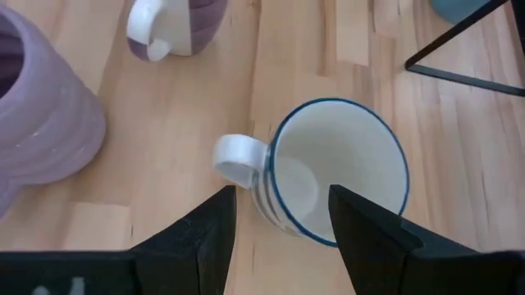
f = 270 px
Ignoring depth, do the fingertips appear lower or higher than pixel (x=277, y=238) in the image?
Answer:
higher
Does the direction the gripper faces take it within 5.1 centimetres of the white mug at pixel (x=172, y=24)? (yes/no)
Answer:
no
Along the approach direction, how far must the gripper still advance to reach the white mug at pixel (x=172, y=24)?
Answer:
~12.4 centimetres
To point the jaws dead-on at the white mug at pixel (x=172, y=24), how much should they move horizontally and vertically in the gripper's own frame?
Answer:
7.7 centimetres left and 7.3 centimetres up
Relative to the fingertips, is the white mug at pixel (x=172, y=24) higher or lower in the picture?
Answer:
higher
